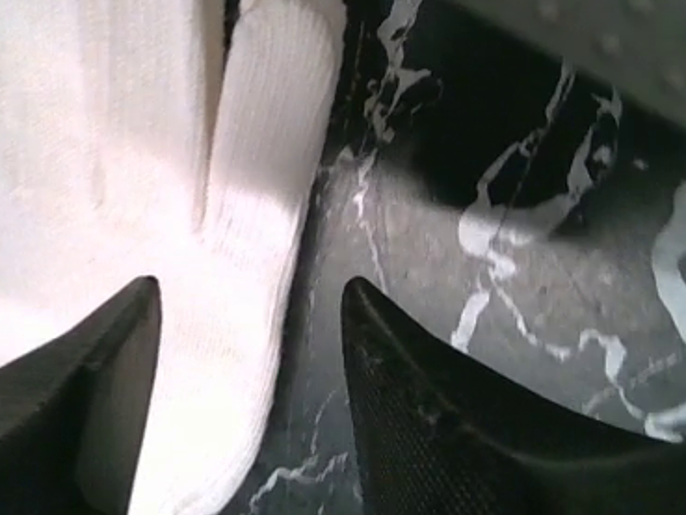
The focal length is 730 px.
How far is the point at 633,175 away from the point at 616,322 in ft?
0.114

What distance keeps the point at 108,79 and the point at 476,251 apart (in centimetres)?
9.7

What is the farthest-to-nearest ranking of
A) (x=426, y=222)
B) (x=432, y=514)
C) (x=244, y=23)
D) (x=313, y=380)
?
(x=313, y=380) > (x=426, y=222) > (x=244, y=23) > (x=432, y=514)

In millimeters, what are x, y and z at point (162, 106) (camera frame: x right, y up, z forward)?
(-43, 36, 169)

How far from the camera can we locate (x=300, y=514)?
228 millimetres

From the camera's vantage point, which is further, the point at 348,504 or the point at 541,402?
the point at 348,504

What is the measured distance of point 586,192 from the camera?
0.159m

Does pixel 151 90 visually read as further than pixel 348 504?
No

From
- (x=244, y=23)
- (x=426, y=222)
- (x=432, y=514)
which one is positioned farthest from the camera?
(x=426, y=222)

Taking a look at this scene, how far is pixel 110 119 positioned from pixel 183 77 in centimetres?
2.3

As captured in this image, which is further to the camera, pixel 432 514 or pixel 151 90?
pixel 151 90

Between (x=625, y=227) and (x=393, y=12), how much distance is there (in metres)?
0.067

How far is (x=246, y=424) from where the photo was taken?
0.651 feet

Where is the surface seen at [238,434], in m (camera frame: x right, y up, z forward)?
(-0.029, -0.048, 0.200)

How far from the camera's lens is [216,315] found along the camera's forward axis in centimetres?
18.5

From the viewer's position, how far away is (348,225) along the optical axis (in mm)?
180

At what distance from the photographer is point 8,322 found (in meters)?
0.212

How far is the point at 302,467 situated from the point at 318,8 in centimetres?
13.4

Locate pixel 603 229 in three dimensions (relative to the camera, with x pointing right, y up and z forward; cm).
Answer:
(5.5, 0.6, 16.2)

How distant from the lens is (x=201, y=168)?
0.170 meters

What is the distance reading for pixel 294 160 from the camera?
0.162m

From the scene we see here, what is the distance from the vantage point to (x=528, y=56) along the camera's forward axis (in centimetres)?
15.0

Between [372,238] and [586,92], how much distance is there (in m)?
0.059
